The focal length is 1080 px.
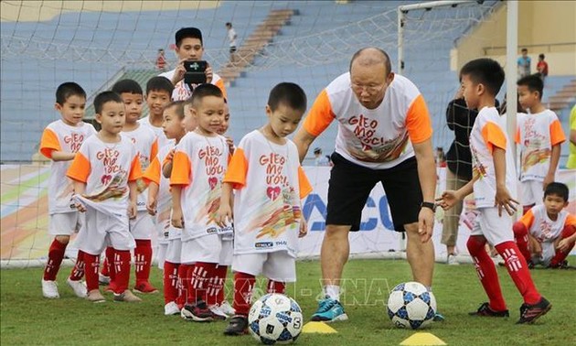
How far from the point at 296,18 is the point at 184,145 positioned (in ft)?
56.7

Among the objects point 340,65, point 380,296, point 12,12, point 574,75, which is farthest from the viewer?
point 574,75

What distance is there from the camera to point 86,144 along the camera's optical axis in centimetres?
855

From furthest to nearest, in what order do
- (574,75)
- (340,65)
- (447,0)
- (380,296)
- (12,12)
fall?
1. (574,75)
2. (340,65)
3. (12,12)
4. (447,0)
5. (380,296)

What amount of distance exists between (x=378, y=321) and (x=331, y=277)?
424mm

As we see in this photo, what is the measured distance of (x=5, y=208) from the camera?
40.8 feet

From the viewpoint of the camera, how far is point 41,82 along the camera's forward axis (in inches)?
672

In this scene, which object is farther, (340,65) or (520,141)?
(340,65)

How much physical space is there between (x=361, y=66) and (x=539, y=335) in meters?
1.91

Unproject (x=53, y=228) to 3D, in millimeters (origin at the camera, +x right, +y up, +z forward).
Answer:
(-2006, -473, 9250)

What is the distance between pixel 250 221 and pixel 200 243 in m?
0.81

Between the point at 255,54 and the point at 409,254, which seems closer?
the point at 409,254

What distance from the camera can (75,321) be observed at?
746 cm

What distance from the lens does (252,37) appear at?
2167 cm

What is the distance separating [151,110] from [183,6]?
14984 mm

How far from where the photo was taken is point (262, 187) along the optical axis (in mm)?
6480

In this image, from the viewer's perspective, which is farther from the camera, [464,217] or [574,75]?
[574,75]

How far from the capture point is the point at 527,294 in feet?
22.9

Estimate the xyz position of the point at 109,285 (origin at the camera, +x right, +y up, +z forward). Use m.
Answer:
(-1.58, -0.99, 9.53)

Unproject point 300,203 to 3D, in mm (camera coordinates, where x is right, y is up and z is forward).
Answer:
(76, -189, 6668)

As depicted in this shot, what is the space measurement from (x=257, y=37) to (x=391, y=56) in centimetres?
432

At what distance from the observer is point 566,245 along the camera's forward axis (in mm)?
11391

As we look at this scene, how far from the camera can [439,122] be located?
56.4 ft
